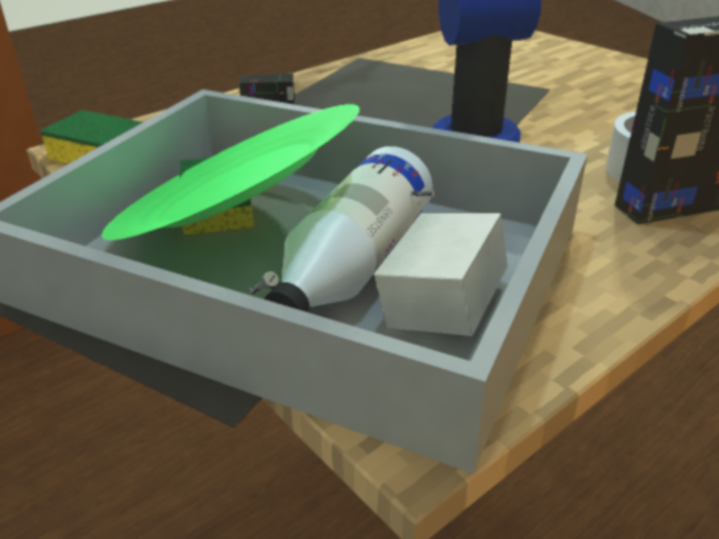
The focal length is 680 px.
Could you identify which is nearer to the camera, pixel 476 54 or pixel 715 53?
pixel 715 53

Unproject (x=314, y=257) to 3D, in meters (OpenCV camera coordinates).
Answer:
(-0.033, -0.009, 0.489)

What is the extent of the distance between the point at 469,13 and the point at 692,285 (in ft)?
1.003

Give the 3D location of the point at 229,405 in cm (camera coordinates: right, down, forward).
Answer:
(-8.6, 9.0, 45.3)

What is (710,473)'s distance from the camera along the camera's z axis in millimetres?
1523

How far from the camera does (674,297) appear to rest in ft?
1.796

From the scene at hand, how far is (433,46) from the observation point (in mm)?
1083

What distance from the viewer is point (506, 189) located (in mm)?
623

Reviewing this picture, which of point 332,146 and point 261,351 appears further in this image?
point 332,146

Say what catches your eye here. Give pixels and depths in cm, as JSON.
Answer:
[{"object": "plate", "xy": [232, 174], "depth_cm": 60.8}, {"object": "box", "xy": [692, 116], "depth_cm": 58.4}, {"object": "bottle", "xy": [352, 231], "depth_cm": 50.5}]

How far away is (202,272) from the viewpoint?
1.882 ft

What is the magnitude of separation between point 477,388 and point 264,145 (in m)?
0.360

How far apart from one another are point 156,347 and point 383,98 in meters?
0.535

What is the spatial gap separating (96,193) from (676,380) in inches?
62.55

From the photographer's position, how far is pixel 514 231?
0.622 metres

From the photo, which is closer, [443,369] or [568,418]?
[443,369]

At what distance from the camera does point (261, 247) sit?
604 millimetres

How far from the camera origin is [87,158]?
0.591 m
